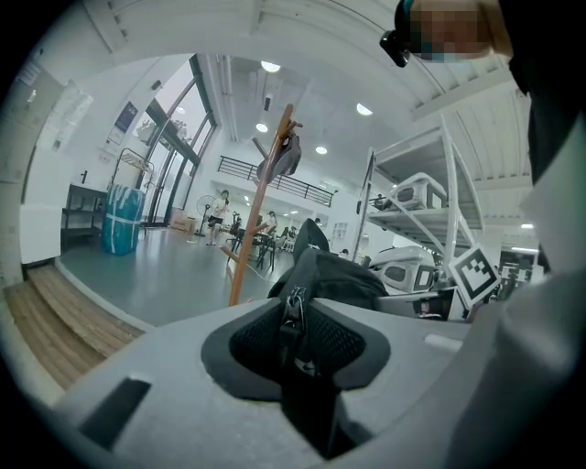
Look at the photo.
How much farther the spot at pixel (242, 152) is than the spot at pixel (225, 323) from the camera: 5.5 m.
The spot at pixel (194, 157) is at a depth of 3.9 m.
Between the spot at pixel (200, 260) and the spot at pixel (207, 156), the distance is 4.5 m.
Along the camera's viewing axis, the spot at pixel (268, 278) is 2.3 m out.
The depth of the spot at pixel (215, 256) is 2.7 m.
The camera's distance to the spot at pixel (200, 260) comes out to 2.2 m.
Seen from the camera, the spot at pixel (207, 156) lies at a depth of 4.5 m.
